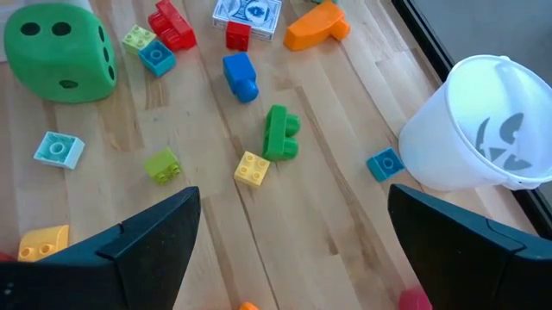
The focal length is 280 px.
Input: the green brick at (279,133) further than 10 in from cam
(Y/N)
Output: Y
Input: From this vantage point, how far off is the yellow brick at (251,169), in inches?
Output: 13 in
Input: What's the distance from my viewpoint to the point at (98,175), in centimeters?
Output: 31 cm
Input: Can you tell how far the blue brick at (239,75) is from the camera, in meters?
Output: 0.35 m
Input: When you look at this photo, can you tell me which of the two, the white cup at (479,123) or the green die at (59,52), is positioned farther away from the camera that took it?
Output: the white cup
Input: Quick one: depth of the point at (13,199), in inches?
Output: 11 in
